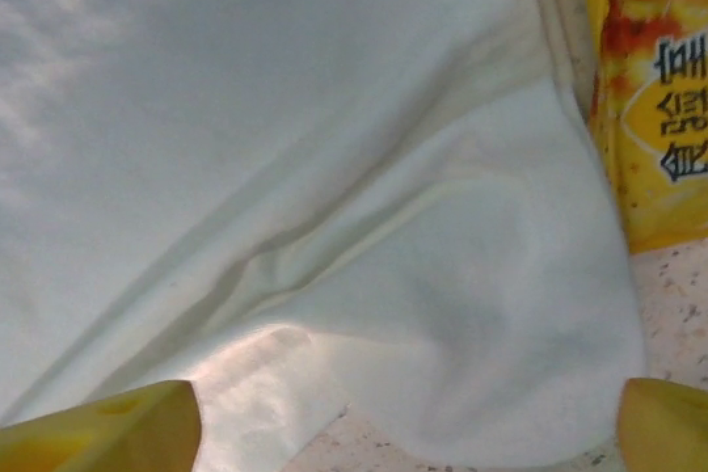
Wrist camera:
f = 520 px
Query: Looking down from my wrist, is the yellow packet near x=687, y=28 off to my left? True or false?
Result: False.
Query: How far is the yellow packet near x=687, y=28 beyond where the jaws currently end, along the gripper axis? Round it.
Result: ~5 centimeters.
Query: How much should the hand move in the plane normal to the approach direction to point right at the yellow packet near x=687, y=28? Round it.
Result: Right: 6 centimeters, up: 6 centimeters.
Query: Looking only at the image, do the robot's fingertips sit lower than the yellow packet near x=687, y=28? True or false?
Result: True.
